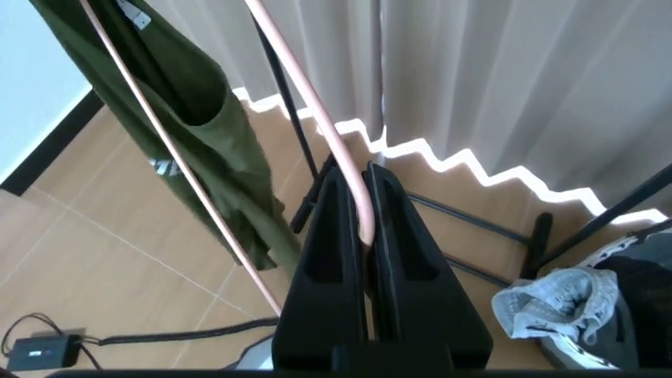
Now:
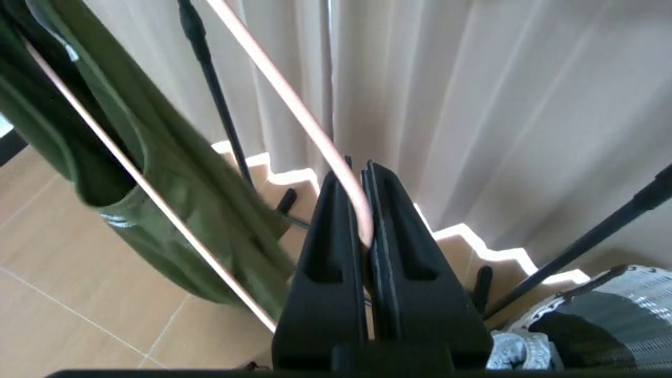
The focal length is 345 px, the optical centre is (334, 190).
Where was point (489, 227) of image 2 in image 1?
[550, 170]
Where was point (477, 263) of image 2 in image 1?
[536, 206]
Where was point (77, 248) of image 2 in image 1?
[149, 203]
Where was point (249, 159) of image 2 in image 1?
[299, 111]
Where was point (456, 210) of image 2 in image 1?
[513, 154]
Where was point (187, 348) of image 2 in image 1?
[251, 290]
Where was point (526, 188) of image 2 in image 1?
[595, 125]
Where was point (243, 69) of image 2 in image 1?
[288, 18]
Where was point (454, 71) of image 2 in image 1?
out of view
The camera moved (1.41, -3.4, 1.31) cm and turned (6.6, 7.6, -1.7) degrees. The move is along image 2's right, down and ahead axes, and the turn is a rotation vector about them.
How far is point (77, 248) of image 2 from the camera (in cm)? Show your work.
Match in image 1: (149, 203)
Lens distortion: small
Without the rotation = (149, 203) rotated by (-6.6, -7.6, 1.7) degrees = (82, 239)
Parallax in y = 239 - 248 = -9 px, too small to triangulate
Estimated depth ≈ 125.2 cm
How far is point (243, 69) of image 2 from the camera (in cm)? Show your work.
Match in image 1: (288, 18)
Lens distortion: small
Without the rotation = (288, 18) rotated by (-6.6, -7.6, 1.7) degrees = (248, 60)
Parallax in y = 60 - 69 = -9 px, too small to triangulate
Estimated depth ≈ 92.4 cm
